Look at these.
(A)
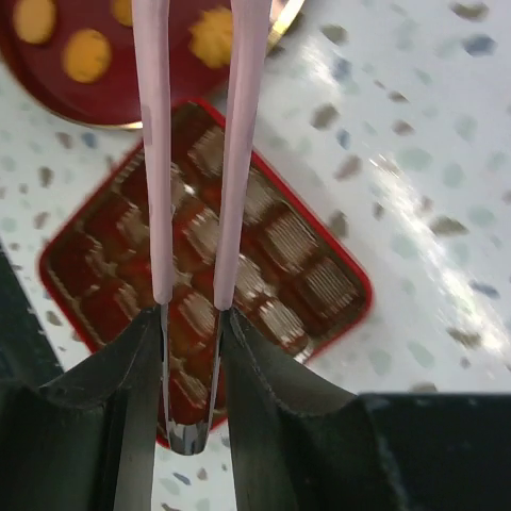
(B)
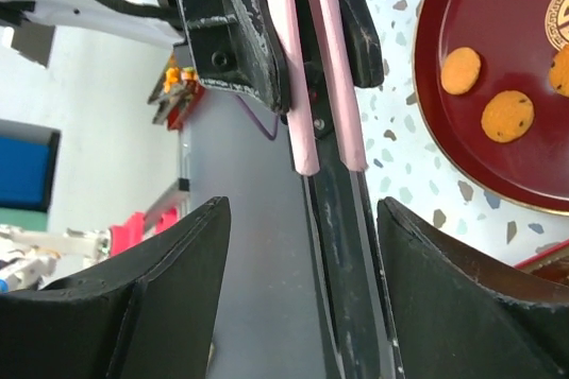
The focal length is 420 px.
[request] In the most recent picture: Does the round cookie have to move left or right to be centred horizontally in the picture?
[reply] left
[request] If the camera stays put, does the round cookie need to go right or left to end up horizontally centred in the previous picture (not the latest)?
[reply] right
